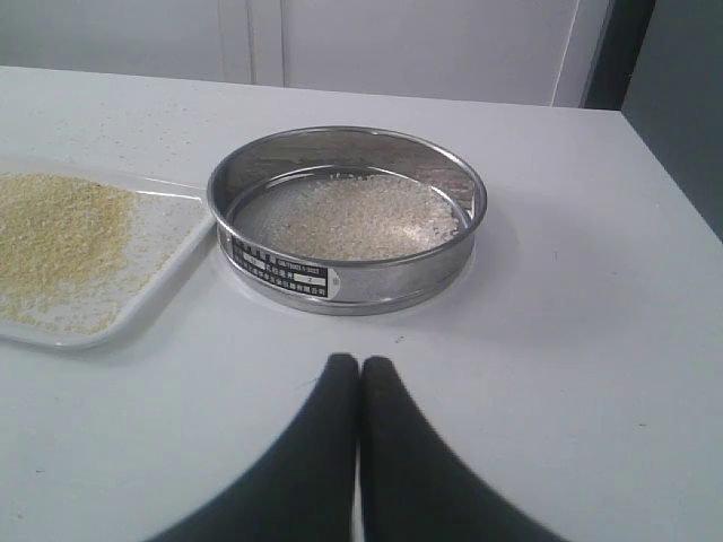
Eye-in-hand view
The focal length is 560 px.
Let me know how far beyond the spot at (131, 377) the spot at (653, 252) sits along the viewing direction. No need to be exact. 12cm
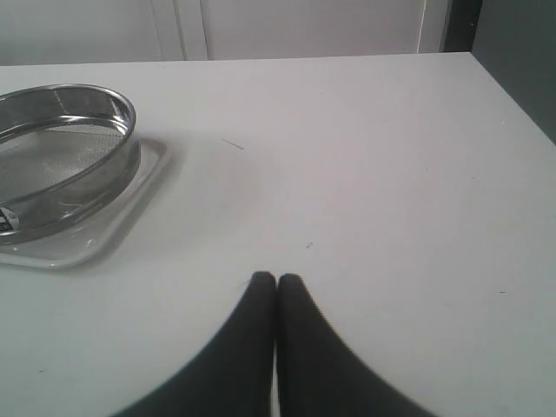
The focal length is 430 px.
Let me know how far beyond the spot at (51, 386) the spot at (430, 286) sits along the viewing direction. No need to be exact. 4cm
